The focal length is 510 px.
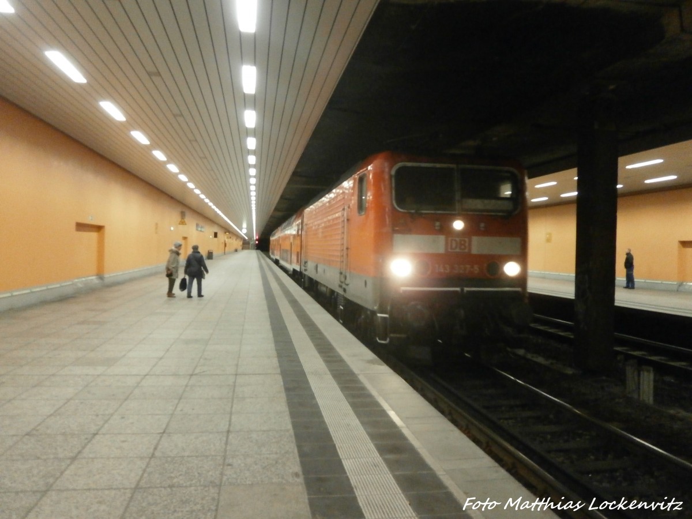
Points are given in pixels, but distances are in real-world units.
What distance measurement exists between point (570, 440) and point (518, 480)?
1.27 meters

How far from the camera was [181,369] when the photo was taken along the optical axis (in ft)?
20.2

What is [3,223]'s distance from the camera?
10047 millimetres

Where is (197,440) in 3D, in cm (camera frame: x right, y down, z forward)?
(-115, 140, 392)

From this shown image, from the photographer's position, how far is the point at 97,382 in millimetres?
5523

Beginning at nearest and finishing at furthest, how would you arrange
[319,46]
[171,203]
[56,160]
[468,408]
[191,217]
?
[468,408], [319,46], [56,160], [171,203], [191,217]

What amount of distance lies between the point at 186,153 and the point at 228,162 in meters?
1.74

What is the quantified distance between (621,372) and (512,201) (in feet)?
11.1

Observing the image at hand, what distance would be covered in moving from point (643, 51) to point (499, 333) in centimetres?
393

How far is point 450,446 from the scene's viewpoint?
3.83 meters

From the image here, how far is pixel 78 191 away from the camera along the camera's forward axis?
1389cm

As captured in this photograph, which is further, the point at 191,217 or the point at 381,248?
the point at 191,217

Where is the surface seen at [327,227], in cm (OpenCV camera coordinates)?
(-41, -70, 1113)

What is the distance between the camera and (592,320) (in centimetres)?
747

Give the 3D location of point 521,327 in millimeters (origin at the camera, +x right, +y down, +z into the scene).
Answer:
(2307, 901, 6695)

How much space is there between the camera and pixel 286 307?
12586mm

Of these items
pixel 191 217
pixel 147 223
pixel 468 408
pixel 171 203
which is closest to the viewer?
pixel 468 408

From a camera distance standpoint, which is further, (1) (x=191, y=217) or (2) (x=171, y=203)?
(1) (x=191, y=217)

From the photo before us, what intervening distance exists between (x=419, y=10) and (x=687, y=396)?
614cm

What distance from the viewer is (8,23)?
6.42 meters

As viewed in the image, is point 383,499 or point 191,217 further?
point 191,217

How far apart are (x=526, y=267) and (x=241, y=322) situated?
18.3ft

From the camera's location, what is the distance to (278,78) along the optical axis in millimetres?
8383
